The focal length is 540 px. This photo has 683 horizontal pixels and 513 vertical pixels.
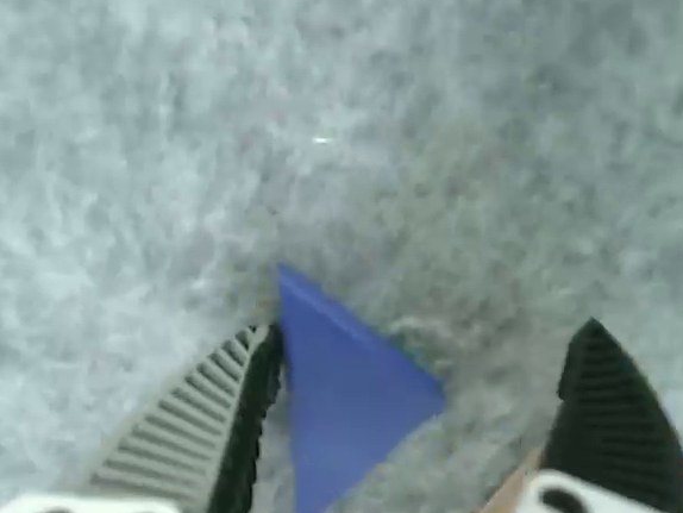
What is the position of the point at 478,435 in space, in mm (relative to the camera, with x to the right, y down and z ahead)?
(32, 42, 127)

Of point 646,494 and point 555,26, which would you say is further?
point 555,26

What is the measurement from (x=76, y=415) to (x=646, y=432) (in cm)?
10.7

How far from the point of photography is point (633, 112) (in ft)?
0.339

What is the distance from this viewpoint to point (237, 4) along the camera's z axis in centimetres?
8.8

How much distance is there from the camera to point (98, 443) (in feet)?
0.374

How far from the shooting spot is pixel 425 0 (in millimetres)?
92

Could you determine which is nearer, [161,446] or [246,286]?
[161,446]

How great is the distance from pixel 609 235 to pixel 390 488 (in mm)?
76

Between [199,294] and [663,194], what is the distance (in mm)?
95

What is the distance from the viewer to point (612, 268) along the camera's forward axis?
11.5 cm

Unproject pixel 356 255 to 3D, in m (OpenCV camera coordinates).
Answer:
(0.003, 0.000, 0.106)

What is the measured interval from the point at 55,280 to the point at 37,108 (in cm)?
3.1

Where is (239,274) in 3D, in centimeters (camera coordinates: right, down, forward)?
(-2.0, 0.3, 10.4)

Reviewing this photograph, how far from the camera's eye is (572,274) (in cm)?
11.4

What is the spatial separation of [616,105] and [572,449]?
63 millimetres

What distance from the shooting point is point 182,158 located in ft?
0.313

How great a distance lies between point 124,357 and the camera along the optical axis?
108mm

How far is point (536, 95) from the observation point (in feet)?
0.328

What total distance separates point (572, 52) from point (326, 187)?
0.165 ft

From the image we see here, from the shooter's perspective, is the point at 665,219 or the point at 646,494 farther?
the point at 665,219
